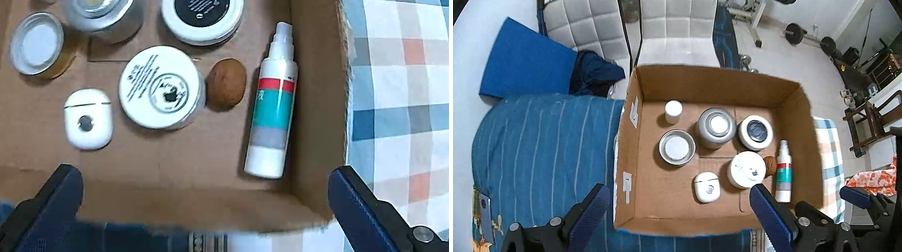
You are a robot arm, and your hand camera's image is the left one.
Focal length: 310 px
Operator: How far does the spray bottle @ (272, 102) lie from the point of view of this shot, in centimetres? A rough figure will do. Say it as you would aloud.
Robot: twenty-four centimetres
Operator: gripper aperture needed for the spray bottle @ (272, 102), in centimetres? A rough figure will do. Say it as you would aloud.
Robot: three centimetres
